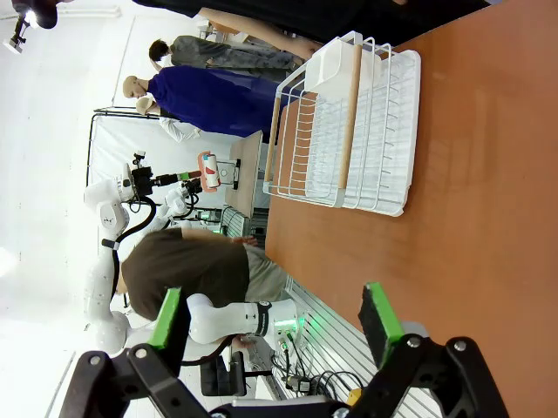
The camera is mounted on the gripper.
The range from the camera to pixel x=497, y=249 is 0.352 m.
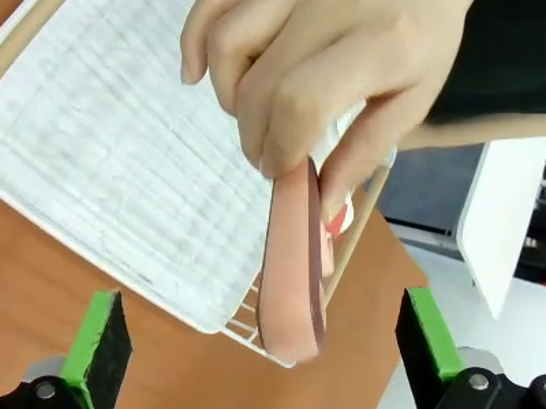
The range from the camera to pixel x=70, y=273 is 0.459 m.
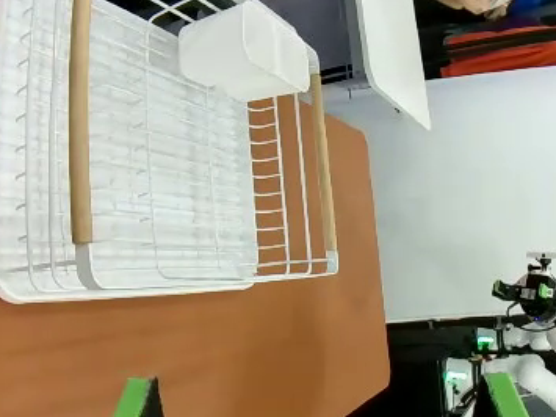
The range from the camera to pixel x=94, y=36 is 0.570 m.
